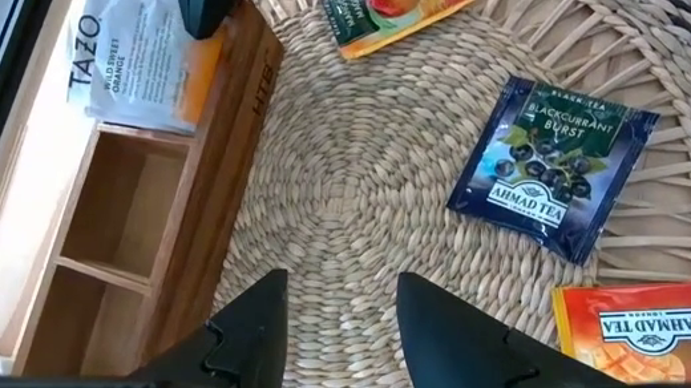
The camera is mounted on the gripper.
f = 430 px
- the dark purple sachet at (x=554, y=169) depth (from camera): 19 centimetres
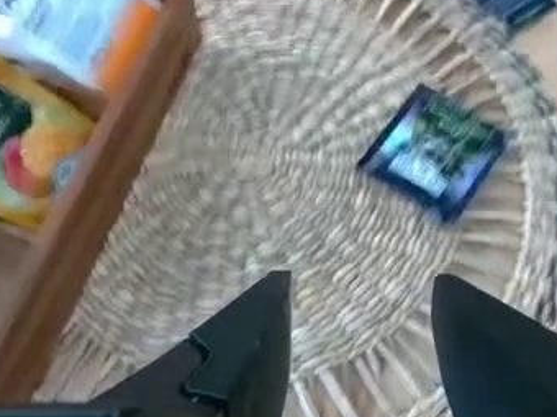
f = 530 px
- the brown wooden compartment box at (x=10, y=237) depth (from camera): 23 centimetres
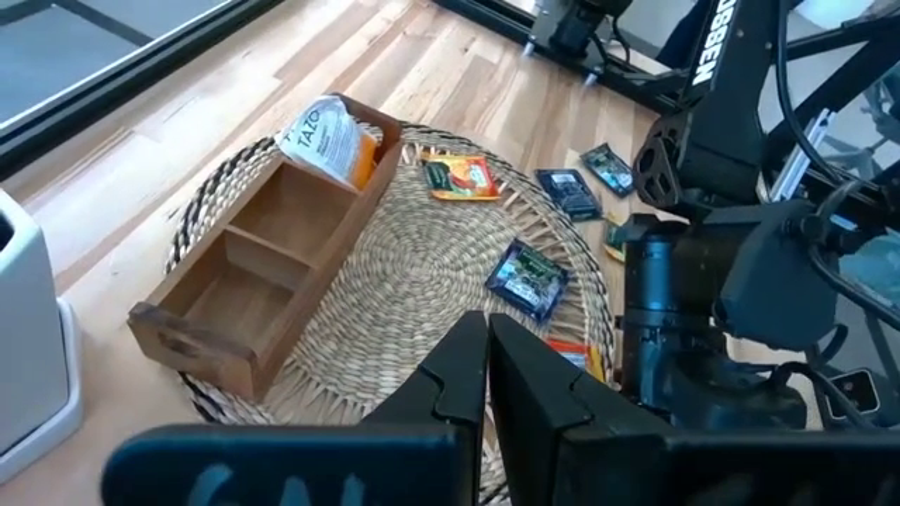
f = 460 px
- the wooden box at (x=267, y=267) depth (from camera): 32 centimetres
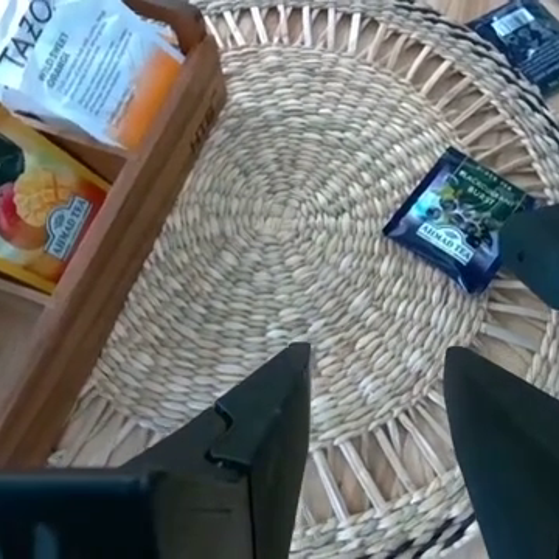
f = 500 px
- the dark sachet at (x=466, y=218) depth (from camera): 28 centimetres
